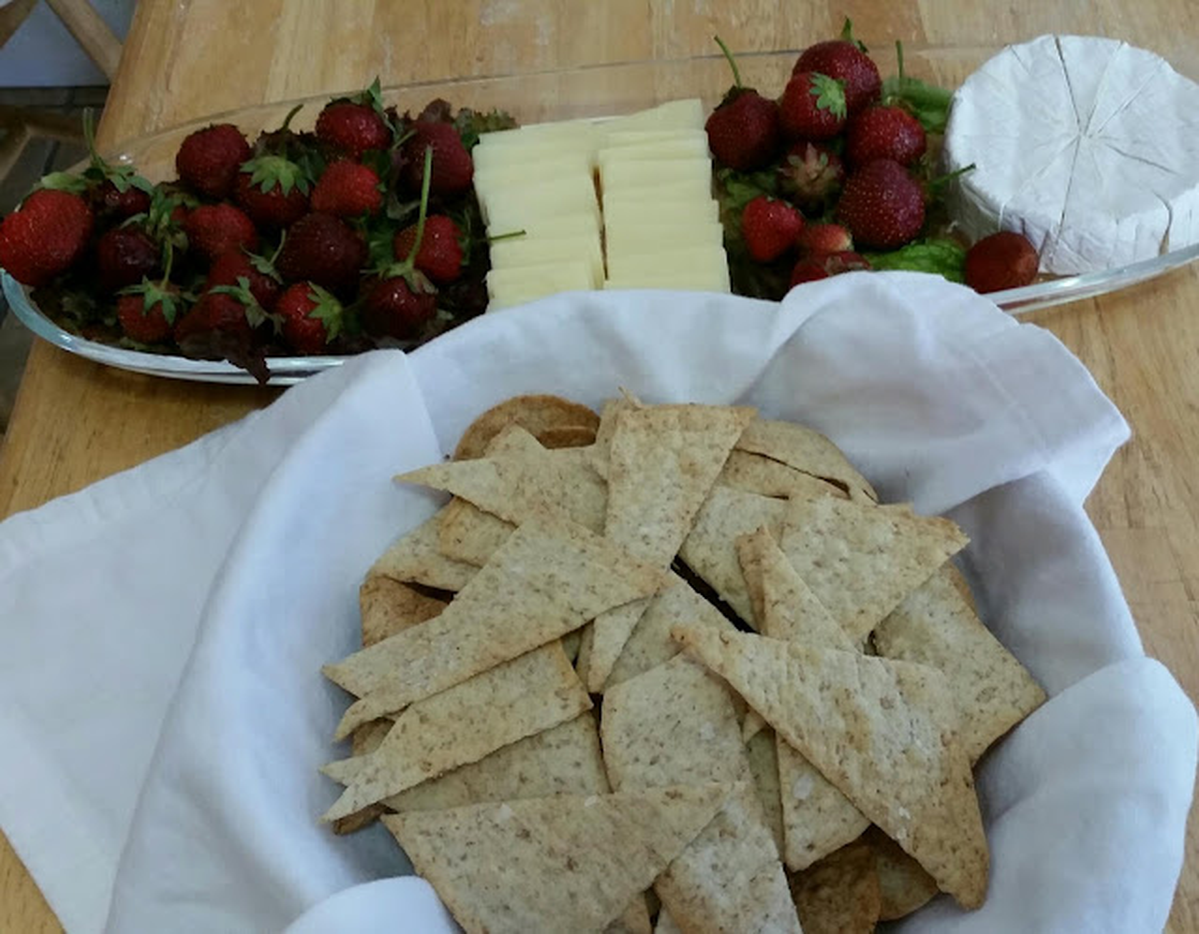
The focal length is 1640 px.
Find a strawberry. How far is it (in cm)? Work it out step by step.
Position in the image: (742, 126)
Edge pixels: (718, 38), (750, 171)
Size in pixels = √((750 − 718)² + (171 − 38)²) = 137 px
Real size ≈ 5.7 cm
Depth = focal length × real size ÷ size in pixels = 1640 × 5.7 ÷ 137 = 68.2 cm
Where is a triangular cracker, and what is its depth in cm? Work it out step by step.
Position in the image: (497, 614)
Edge pixels: (340, 727), (621, 551)
Size in pixels = √((621 − 340)² + (727 − 551)²) = 332 px
Real size ≈ 10.3 cm
Depth = focal length × real size ÷ size in pixels = 1640 × 10.3 ÷ 332 = 50.9 cm
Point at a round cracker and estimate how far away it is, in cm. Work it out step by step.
Position in the image: (523, 416)
Edge pixels: (458, 442), (589, 408)
Size in pixels = √((589 − 458)² + (442 − 408)²) = 135 px
Real size ≈ 4.7 cm
Depth = focal length × real size ÷ size in pixels = 1640 × 4.7 ÷ 135 = 57.1 cm
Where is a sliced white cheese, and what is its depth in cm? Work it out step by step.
Position in the image: (549, 253)
Edge pixels: (491, 251), (602, 255)
Size in pixels = √((602 − 491)² + (255 − 251)²) = 111 px
Real size ≈ 4.4 cm
Depth = focal length × real size ÷ size in pixels = 1640 × 4.4 ÷ 111 = 65.0 cm
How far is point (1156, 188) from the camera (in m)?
0.654
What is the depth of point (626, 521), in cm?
52.6
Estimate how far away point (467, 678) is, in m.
0.501
